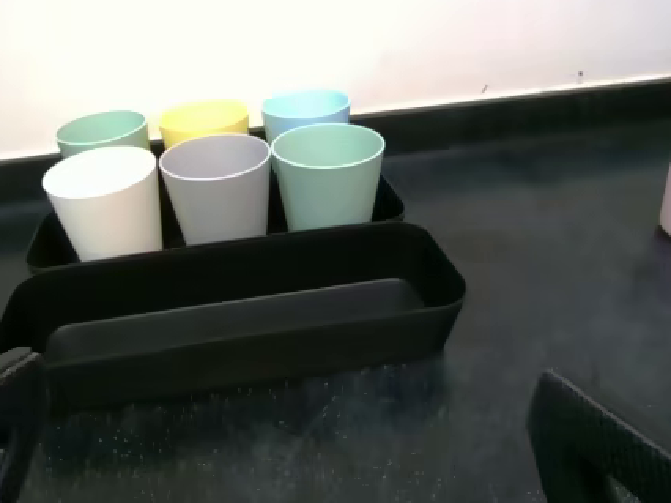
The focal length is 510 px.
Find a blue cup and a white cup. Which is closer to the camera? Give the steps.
Blue cup: at (284, 115), depth ≈ 40.0 cm
White cup: at (106, 223), depth ≈ 33.5 cm
Comparison: 33.5 < 40.0
Answer: white cup
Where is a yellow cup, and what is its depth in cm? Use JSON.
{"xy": [194, 120], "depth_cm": 43.0}
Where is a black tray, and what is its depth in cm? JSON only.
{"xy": [284, 300], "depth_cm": 34.3}
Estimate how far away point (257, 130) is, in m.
0.480
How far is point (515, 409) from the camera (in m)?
0.257
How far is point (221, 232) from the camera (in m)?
0.351
